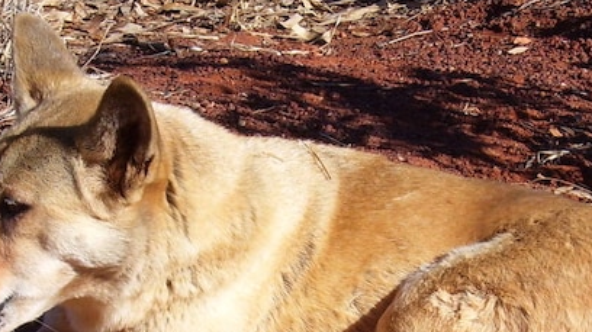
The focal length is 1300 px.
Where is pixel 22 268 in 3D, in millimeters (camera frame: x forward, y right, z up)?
(4032, -839, -316)

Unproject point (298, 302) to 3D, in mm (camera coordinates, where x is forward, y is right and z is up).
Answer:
(4447, 8, -466)

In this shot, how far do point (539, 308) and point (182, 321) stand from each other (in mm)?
1164

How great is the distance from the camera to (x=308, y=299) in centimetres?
445

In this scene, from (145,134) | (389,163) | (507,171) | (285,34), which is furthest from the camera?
(285,34)

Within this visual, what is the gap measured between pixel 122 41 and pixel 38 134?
145 inches

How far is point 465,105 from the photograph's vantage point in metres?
6.49

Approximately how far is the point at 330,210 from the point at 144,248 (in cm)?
73

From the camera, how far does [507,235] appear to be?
4382 mm

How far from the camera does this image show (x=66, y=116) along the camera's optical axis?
4208 millimetres

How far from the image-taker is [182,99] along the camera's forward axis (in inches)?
262

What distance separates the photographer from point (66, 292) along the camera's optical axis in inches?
164

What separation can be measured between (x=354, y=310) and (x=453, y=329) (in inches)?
16.4

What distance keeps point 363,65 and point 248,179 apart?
2.75 metres

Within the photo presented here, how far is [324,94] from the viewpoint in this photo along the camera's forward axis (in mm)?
6708

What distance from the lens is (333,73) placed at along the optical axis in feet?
23.0

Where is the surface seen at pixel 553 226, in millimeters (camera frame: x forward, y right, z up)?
(4356, 868, -205)

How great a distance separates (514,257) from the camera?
4.27m

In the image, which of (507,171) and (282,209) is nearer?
(282,209)

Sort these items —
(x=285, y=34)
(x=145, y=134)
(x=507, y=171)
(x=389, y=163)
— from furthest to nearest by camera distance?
(x=285, y=34), (x=507, y=171), (x=389, y=163), (x=145, y=134)

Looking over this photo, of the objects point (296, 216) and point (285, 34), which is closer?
point (296, 216)

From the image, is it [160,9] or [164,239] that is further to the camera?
[160,9]

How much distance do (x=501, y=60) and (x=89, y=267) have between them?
348 cm
